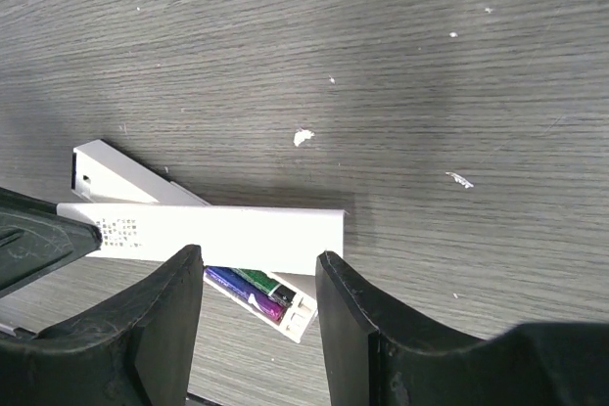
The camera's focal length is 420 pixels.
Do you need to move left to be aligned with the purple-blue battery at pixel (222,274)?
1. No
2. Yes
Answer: 2. Yes
